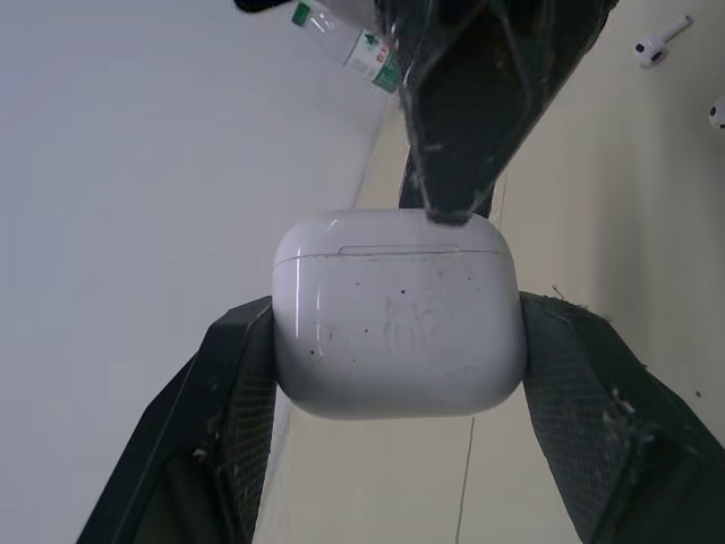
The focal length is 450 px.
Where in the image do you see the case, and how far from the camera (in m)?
[397,312], 0.086 m

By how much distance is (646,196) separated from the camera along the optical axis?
0.802ft

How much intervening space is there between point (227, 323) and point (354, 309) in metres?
0.02

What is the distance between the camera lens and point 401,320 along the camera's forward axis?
0.09 meters

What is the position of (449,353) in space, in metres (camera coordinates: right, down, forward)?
(0.016, 0.015, 0.084)

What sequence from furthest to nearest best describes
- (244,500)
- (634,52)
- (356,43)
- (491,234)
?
1. (356,43)
2. (634,52)
3. (491,234)
4. (244,500)

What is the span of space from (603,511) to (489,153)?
0.187ft

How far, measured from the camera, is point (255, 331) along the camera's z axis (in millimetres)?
80

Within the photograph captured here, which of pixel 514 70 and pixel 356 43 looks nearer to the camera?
pixel 514 70

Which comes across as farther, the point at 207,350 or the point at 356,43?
the point at 356,43

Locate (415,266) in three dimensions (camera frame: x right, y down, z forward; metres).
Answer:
(0.010, -0.001, 0.088)

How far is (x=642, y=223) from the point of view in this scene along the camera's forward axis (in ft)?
0.78

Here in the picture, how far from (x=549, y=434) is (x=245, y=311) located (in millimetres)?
62

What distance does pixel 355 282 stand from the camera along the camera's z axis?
3.44 inches

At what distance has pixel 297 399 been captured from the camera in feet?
0.29

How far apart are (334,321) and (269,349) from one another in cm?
1.4

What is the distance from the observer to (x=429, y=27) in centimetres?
6.6

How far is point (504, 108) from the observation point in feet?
0.23
